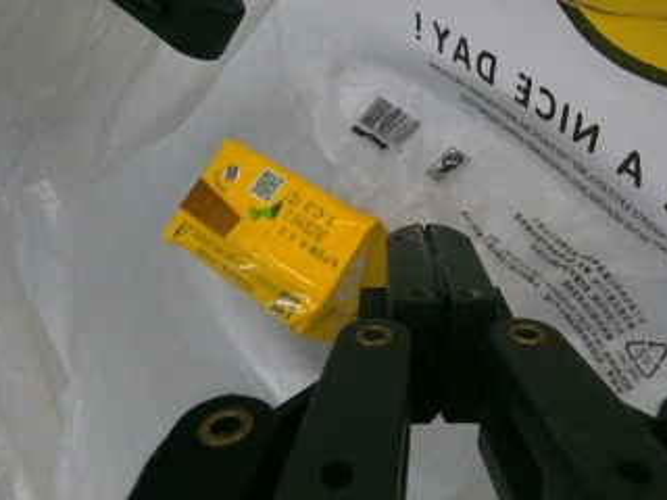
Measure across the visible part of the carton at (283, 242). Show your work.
Actual size ≈ 3.7 cm
Endpoints: (249, 292), (320, 190)
Size in the image = √((320 − 249)² + (292 − 190)²) = 124 px
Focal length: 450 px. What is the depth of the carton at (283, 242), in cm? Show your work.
Depth = focal length × actual size / size in the image = 450 × 3.7 / 124 = 13.4 cm
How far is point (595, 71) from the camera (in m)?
0.196
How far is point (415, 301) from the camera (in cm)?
8.1
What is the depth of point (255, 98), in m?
0.300
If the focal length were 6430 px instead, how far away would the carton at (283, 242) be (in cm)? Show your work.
Depth = focal length × actual size / size in the image = 6430 × 3.7 / 124 = 191.9 cm
